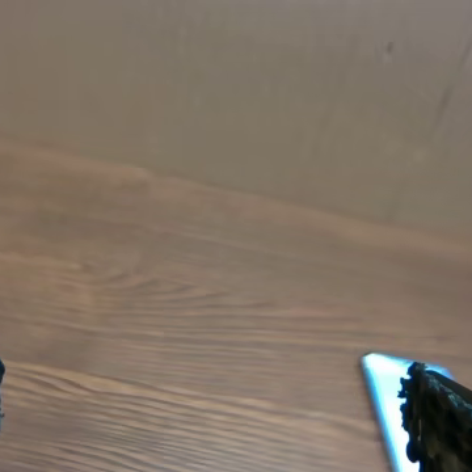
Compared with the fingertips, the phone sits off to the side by 0.15 m right.
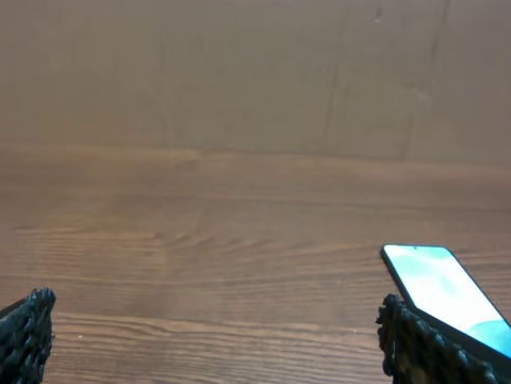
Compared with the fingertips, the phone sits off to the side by 0.21 m right.
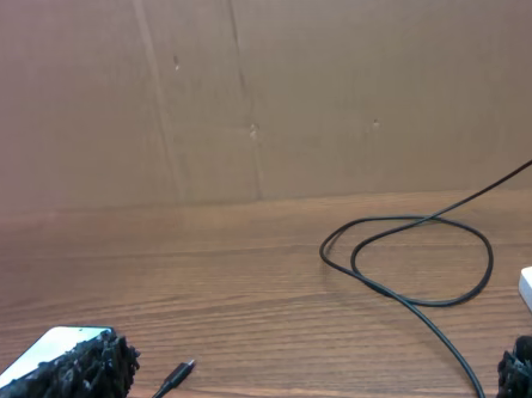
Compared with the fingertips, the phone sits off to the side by 0.25 m left.
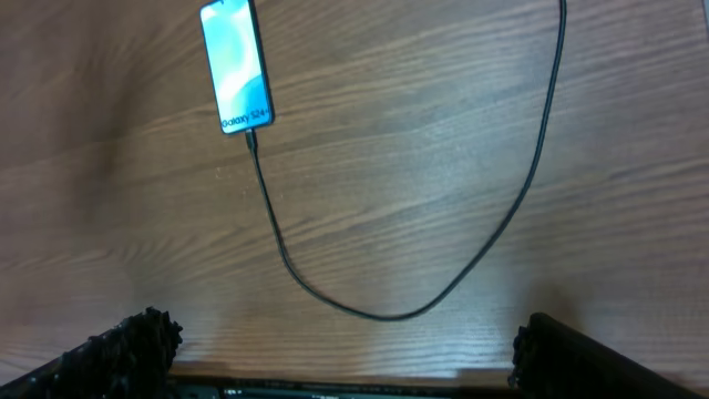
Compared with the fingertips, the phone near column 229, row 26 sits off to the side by 0.15 m left.
